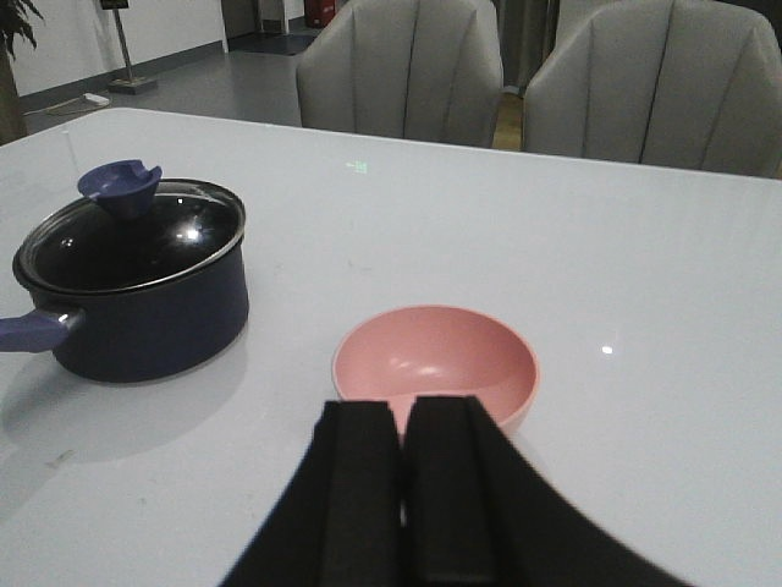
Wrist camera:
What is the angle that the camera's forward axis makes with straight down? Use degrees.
57°
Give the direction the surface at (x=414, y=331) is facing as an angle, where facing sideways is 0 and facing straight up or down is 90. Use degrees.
23°
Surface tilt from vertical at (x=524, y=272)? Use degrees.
90°
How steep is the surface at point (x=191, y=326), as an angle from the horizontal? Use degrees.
85°
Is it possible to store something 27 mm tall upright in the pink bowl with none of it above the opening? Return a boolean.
true
